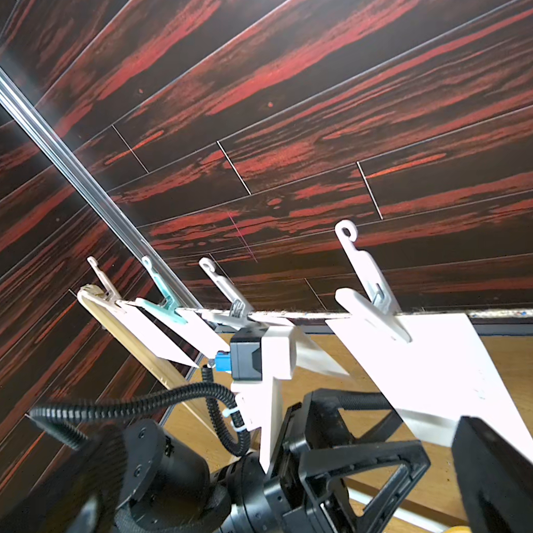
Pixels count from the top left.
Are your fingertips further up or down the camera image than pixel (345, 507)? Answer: Up
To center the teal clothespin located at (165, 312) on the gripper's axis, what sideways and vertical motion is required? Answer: Left by 128 millimeters and down by 139 millimeters
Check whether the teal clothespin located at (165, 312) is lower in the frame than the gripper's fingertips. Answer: No
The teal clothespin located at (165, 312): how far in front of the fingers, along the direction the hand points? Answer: 234 millimeters
